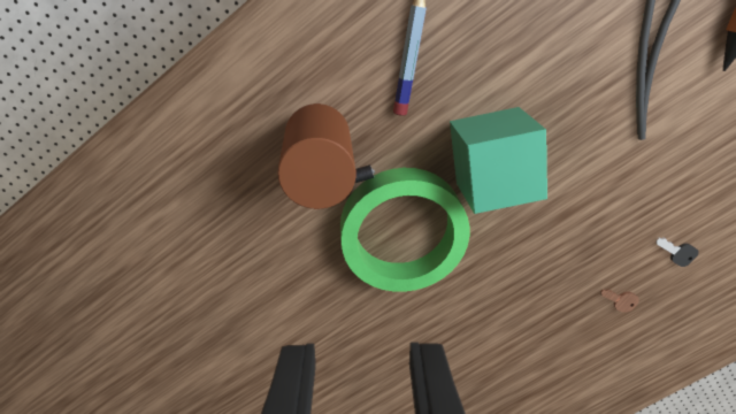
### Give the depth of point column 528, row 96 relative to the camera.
369 mm.

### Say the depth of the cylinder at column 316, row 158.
300 mm.

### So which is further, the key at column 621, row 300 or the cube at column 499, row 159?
The key.

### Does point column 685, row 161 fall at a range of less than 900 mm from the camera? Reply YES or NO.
YES.

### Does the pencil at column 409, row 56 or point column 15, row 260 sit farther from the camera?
Point column 15, row 260.

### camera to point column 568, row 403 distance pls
528 mm.

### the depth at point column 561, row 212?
418 mm.

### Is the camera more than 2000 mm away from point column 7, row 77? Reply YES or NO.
NO.

